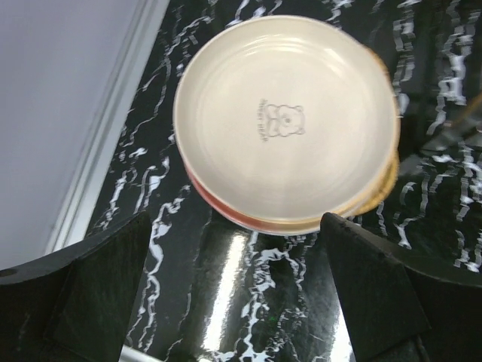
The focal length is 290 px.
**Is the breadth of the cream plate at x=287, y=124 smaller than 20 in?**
Yes.

